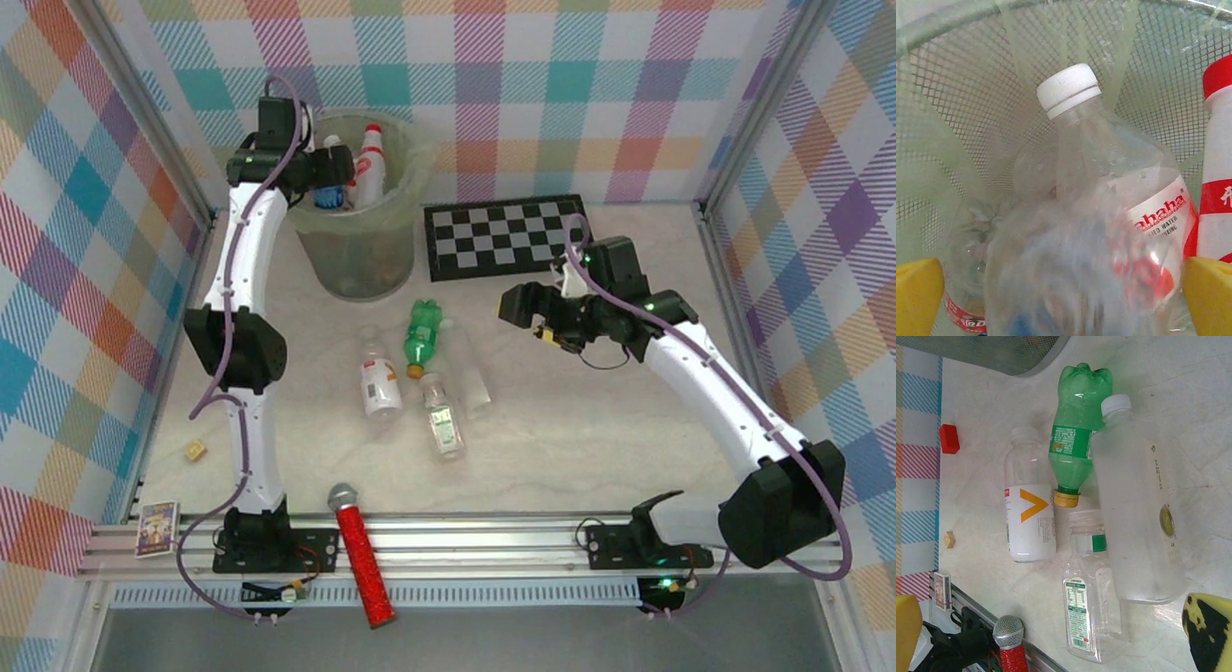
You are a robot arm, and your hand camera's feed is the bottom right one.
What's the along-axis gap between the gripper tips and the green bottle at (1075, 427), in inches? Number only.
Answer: 9
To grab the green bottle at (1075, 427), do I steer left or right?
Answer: right
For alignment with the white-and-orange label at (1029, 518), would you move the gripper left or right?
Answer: left
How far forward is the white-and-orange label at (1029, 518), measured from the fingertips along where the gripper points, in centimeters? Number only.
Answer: 24
